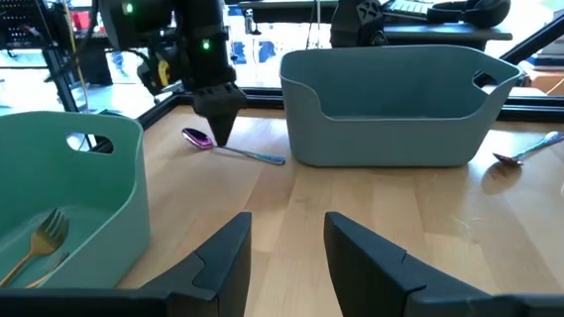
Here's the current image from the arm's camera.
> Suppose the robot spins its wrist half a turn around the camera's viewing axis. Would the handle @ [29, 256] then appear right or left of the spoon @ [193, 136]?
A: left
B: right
B
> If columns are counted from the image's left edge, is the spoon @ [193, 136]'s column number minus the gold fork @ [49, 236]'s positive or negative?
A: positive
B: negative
A
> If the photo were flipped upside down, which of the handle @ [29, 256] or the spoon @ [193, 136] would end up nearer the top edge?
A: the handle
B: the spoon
A
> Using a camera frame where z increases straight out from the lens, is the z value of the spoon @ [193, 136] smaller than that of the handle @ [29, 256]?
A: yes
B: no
B
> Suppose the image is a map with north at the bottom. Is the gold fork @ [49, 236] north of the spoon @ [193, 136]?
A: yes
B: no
A
